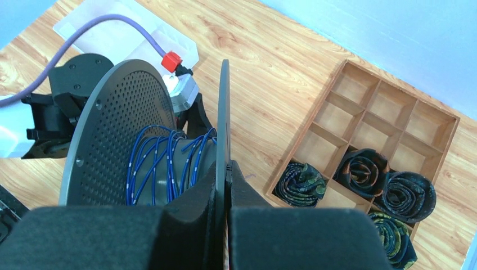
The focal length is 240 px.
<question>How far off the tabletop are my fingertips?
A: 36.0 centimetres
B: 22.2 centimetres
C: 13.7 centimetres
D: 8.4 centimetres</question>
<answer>A: 36.0 centimetres</answer>
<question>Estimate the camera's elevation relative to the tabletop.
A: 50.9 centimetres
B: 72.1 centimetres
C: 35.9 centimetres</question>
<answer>A: 50.9 centimetres</answer>
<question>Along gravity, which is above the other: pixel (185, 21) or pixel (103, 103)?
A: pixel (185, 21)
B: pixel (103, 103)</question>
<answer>B: pixel (103, 103)</answer>
